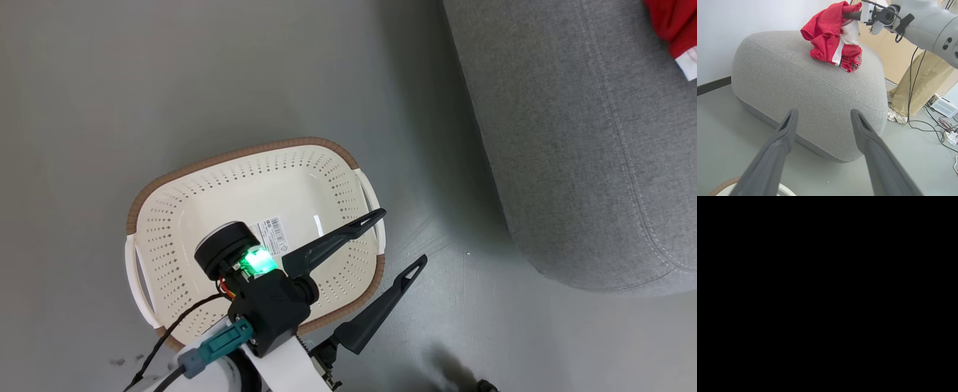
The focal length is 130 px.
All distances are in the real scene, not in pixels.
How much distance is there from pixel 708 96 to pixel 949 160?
1.65m

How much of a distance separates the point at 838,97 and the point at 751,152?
0.40 meters

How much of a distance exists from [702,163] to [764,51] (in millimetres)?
421

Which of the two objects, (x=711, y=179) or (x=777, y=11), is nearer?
(x=711, y=179)

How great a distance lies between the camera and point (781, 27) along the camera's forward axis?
849mm

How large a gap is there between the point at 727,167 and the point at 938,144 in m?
1.49

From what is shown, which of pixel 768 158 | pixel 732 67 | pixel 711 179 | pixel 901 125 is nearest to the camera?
pixel 768 158

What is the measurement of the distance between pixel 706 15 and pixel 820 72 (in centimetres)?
48.6

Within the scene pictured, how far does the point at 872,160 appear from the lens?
61 mm

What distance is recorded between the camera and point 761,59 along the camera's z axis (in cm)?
42.2

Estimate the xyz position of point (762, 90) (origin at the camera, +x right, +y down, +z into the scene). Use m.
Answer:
(-0.222, -0.024, 0.453)

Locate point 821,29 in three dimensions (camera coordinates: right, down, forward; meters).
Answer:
(-0.018, -0.203, 0.398)

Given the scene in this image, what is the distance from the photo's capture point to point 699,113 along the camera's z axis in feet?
1.73

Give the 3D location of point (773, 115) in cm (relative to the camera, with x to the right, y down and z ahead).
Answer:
(-20.0, 6.5, 48.9)

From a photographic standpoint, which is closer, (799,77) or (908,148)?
(799,77)

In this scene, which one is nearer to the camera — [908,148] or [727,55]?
[727,55]

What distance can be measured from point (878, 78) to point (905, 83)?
1.858 ft

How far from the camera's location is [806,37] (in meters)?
0.42

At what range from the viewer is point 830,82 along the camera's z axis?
15.81 inches

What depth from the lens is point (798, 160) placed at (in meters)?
0.54

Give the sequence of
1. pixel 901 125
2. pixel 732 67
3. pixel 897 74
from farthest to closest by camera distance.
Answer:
pixel 897 74 > pixel 901 125 > pixel 732 67

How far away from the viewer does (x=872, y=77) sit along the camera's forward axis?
0.53 metres

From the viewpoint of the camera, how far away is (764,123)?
2.030 ft
